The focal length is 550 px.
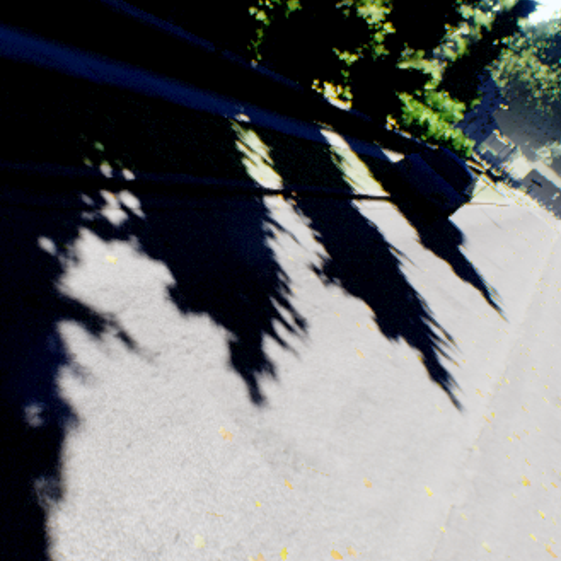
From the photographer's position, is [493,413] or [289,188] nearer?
[493,413]

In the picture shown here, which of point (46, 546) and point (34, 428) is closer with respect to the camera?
point (46, 546)

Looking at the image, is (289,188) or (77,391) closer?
(77,391)

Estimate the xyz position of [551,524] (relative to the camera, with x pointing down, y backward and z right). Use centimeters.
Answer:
(262, -646, 282)

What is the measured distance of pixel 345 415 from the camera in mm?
5208

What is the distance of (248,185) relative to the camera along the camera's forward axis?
8.16 metres

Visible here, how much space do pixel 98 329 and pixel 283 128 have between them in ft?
34.0

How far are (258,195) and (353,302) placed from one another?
7.43 feet

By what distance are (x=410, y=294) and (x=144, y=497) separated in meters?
7.44

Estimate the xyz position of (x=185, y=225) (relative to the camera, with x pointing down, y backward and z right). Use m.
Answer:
(-0.61, -5.99, -1.09)

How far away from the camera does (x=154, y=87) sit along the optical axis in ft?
29.1

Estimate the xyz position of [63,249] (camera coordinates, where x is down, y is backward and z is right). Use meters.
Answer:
(-0.25, -4.16, -1.75)

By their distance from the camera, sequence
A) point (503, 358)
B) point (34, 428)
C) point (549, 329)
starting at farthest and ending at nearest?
point (549, 329)
point (503, 358)
point (34, 428)

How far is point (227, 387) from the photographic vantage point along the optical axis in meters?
4.28

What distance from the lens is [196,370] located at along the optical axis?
4.17 metres

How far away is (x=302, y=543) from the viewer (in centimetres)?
358

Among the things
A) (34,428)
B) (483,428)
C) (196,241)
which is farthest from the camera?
(483,428)

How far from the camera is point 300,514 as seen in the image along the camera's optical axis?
12.4ft

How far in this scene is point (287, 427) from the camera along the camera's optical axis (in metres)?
4.44

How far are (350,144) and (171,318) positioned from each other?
14.8 m

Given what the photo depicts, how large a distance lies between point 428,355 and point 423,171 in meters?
9.28

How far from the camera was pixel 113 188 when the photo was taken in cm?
553

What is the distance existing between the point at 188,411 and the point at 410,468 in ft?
8.16
